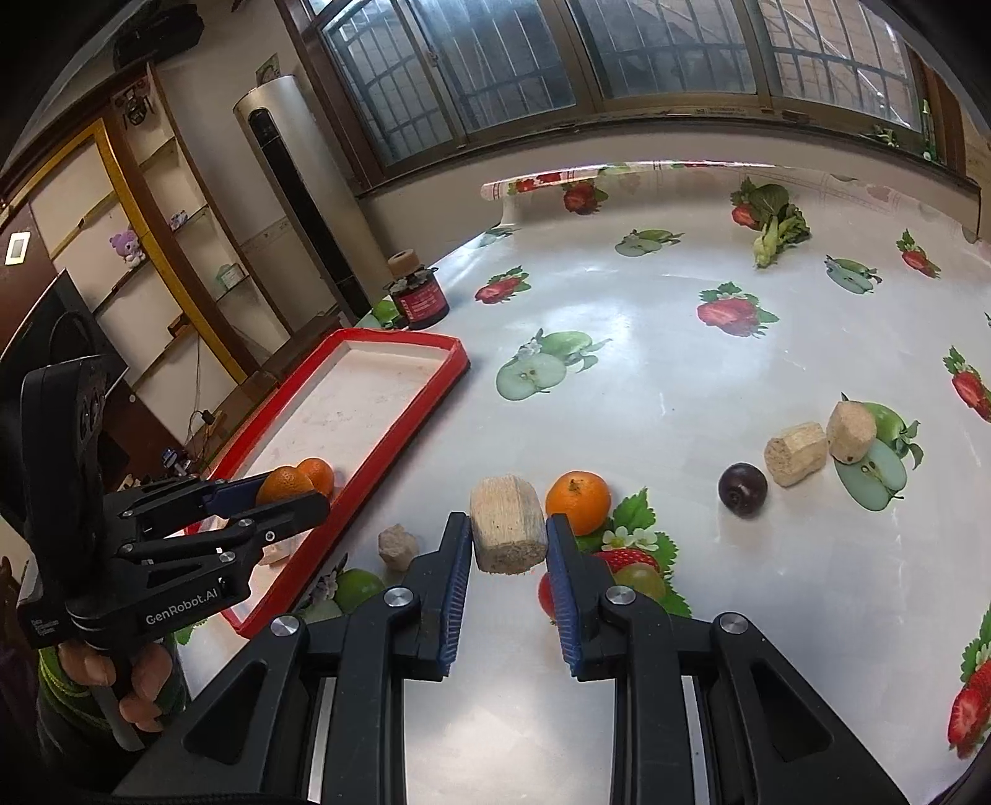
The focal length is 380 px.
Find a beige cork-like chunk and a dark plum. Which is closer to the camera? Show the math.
Beige cork-like chunk: at (508, 524), depth ≈ 11.7 cm
Dark plum: at (742, 488), depth ≈ 16.4 cm
Compare the depths: 11.7 < 16.4
Answer: beige cork-like chunk
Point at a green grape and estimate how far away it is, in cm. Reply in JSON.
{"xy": [641, 579], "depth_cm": 15.4}
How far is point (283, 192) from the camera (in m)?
1.386
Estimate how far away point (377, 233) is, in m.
1.963
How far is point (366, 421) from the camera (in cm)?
33.2
